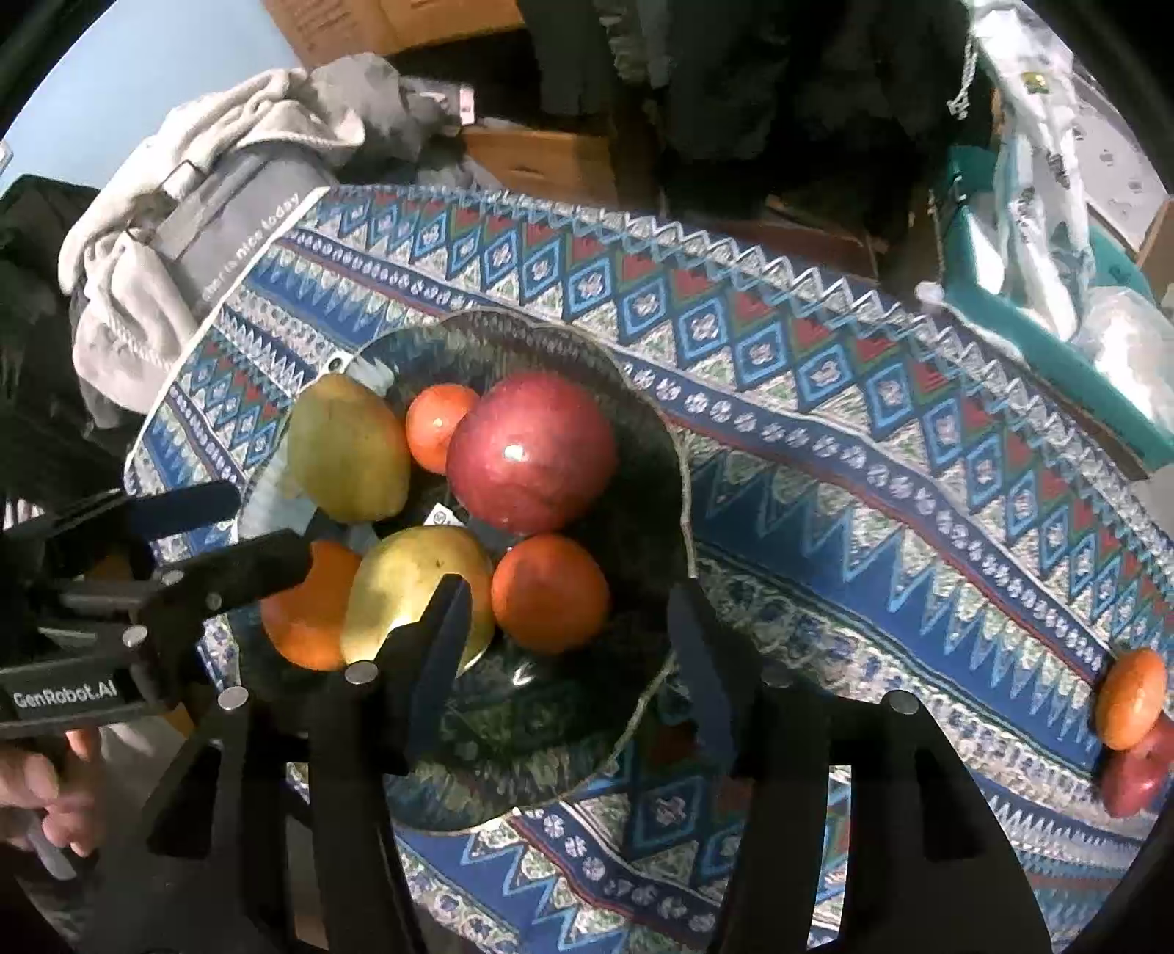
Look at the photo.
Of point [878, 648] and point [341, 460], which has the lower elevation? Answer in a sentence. Of point [878, 648] and point [341, 460], point [878, 648] is lower.
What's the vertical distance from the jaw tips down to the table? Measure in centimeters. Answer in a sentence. To bring its tips level with the table, the hand must descend 5.7 cm.
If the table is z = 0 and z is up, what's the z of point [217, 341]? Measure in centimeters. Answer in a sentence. Point [217, 341] is 2.0 cm above the table.
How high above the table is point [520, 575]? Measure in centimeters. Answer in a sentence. Relative to the table, the height of point [520, 575] is 2.7 cm.
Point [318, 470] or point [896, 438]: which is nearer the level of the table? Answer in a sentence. The one that's lower is point [896, 438].
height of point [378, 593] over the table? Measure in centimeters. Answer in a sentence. Point [378, 593] is 4.9 cm above the table.
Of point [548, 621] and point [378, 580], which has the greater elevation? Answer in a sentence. Of point [548, 621] and point [378, 580], point [378, 580] is higher.
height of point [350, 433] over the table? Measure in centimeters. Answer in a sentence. Measured up from the table, point [350, 433] is at 4.5 cm.
